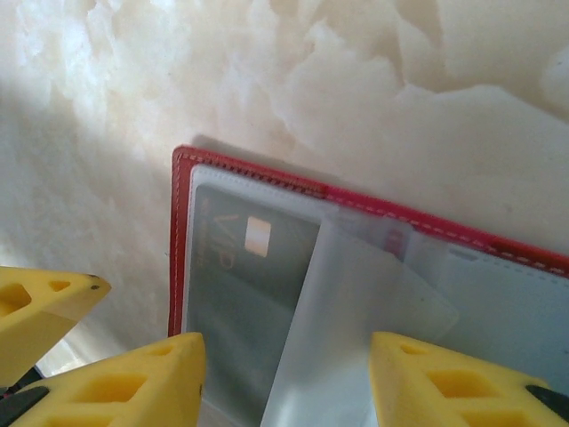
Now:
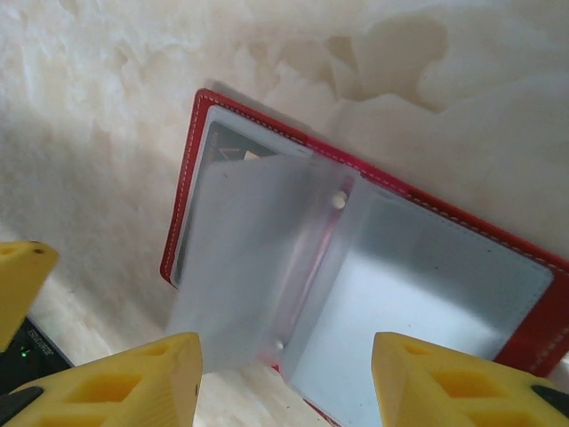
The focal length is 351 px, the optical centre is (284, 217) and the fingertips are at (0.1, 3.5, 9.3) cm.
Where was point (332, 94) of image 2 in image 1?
[393, 78]
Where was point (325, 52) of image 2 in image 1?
[390, 10]
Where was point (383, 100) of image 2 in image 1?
[477, 95]
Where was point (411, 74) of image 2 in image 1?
[533, 56]
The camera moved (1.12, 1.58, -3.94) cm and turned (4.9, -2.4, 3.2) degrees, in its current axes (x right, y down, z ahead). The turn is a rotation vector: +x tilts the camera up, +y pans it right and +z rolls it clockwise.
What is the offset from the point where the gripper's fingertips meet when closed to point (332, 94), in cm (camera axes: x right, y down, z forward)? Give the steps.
Match in image 1: (393, 78)
Lens distortion: small
Without the rotation = (393, 78) rotated by (-4.9, 2.4, -3.2) degrees = (399, 104)
Disparity in x = 399 - 332 = 67 px
Pixels from centre = 399 - 284 = 115 px
Depth = (focal length * move right - pixels from centre * move ahead) / disparity = (351 * 1.12 - 115 * (-3.94)) / 67 = (393.12 - (-453.1)) / 67 = 846.22 / 67 = 12.6 cm
Right of the camera = (x - centre x) * depth / focal length = (332 - 284) * 12.6 / 351 = 1.7 cm
Down from the camera = (y - centre y) * depth / focal length = (94 - 217) * 12.6 / 351 = -4.4 cm
Offset = (right, down, depth) - fingertips = (1.7, -4.4, 12.6) - (0.1, 3.5, 9.3) = (1.6, -7.9, 3.3) cm
Between the fingers? no
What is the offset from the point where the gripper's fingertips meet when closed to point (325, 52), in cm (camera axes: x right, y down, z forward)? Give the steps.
Match in image 1: (390, 10)
Lens distortion: small
Without the rotation = (390, 10) rotated by (-4.9, 2.4, -3.2) degrees = (390, 41)
Disparity in x = 390 - 325 = 65 px
Pixels from centre = 390 - 284 = 106 px
Depth = (focal length * move right - pixels from centre * move ahead) / disparity = (351 * 1.12 - 106 * (-3.94)) / 65 = (393.12 - (-417.64)) / 65 = 810.76 / 65 = 12.5 cm
Right of the camera = (x - centre x) * depth / focal length = (325 - 284) * 12.5 / 351 = 1.5 cm
Down from the camera = (y - centre y) * depth / focal length = (52 - 217) * 12.5 / 351 = -5.9 cm
Offset = (right, down, depth) - fingertips = (1.5, -5.9, 12.5) - (0.1, 3.5, 9.3) = (1.4, -9.4, 3.2) cm
Between the fingers? no
